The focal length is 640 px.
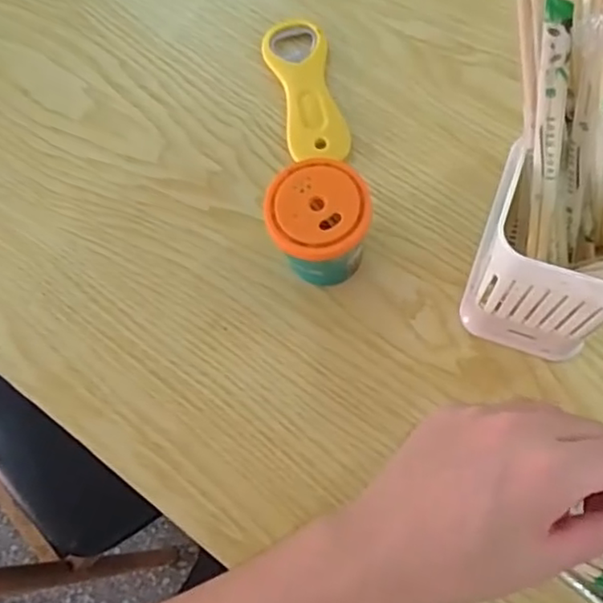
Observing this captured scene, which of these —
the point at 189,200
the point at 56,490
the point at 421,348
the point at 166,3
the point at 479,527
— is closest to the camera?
the point at 479,527

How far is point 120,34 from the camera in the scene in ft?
1.63

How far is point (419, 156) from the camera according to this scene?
0.44 meters

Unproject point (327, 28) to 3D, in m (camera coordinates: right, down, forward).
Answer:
(0.019, -0.202, 0.474)

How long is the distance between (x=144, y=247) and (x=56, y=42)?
198 millimetres

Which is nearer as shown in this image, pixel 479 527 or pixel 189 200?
pixel 479 527

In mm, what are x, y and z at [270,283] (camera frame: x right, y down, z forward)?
(-20, -12, 419)

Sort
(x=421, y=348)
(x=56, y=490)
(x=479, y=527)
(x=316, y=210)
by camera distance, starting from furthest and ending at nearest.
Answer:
(x=56, y=490) > (x=421, y=348) > (x=316, y=210) > (x=479, y=527)

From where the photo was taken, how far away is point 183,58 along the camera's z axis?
48.5 cm

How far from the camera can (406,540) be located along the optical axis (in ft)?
0.90

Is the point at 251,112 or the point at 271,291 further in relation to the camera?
the point at 251,112

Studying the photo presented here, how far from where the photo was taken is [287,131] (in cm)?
45.1

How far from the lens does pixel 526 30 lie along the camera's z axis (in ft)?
0.84

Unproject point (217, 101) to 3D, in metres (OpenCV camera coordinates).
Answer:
(-0.061, -0.146, 0.468)

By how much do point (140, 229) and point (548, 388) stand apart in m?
0.28

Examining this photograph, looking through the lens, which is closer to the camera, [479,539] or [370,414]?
[479,539]

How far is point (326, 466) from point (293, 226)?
145 mm

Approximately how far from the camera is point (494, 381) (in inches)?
15.12

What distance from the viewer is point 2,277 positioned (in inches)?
17.20

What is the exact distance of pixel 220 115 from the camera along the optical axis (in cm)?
46.5

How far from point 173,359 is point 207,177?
0.427 feet

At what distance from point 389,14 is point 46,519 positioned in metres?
0.62

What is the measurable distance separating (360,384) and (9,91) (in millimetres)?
348
